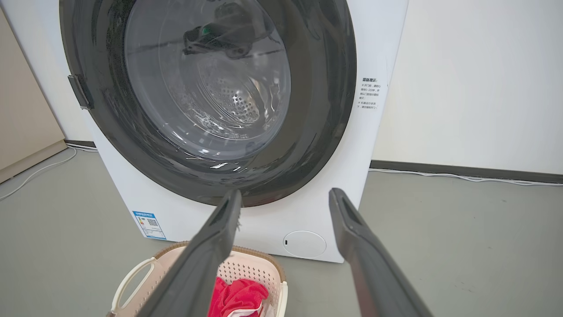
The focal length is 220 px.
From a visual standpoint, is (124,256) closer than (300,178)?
No

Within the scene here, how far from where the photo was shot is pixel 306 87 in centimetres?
35.8

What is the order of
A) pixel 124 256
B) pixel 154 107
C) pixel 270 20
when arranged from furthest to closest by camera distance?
pixel 124 256 > pixel 154 107 > pixel 270 20

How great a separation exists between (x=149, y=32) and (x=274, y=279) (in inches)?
22.29

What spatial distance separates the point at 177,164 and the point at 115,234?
50.5 centimetres

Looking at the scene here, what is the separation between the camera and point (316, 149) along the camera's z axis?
1.332 feet

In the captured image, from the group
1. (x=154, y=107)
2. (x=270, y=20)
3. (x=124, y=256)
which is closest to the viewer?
(x=270, y=20)

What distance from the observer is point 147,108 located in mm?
471

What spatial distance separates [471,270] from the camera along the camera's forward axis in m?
0.635

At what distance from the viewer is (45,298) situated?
555 mm

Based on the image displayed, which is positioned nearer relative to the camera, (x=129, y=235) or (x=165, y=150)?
(x=165, y=150)

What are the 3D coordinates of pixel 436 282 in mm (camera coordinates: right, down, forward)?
(453, 313, 607)

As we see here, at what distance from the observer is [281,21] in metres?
0.315

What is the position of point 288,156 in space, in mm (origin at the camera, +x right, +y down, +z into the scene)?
(16, -37, 429)

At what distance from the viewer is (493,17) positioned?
656mm

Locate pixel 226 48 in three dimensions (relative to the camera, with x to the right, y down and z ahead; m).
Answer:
(-0.101, -0.239, 0.403)

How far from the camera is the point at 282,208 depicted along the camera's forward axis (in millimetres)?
568

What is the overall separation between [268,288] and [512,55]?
1123 mm

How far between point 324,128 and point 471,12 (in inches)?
30.00

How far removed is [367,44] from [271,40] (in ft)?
0.517

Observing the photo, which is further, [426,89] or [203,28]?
[426,89]

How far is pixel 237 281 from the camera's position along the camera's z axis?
541 millimetres

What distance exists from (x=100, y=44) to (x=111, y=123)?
0.159 meters
